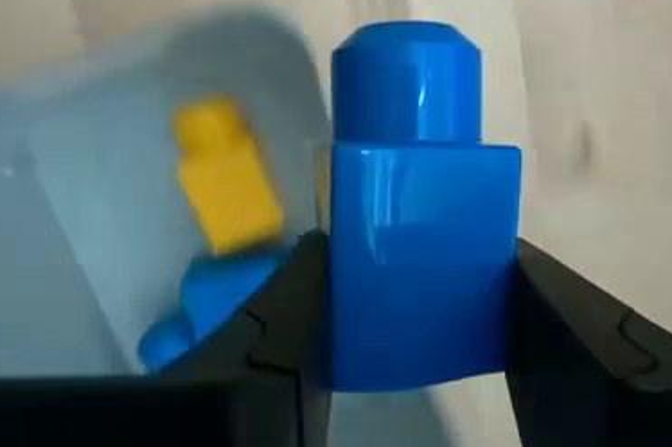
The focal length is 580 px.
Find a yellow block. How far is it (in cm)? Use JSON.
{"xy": [223, 176], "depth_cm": 22.6}
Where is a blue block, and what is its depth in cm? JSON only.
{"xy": [423, 184], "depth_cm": 8.9}
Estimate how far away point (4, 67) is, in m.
0.25
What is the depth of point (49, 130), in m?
0.25
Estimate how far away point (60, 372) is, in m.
0.23
